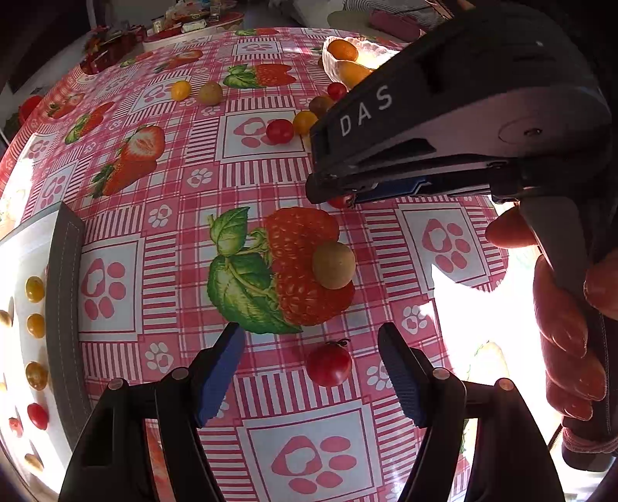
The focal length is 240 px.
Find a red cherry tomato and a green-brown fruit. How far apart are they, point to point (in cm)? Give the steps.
Red cherry tomato: at (329, 365), depth: about 10.7 cm
Green-brown fruit: at (333, 265), depth: about 12.4 cm
Difference in the image plane: about 4.8 cm
Depth difference = 12.4 - 10.7 = 1.7 cm
Total distance = sqrt(difference in the image plane^2 + depth difference^2) = sqrt(4.8^2 + 1.7^2) = 5.1 cm
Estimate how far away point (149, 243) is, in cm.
13.2
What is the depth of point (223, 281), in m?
0.131
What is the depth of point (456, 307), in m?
0.144
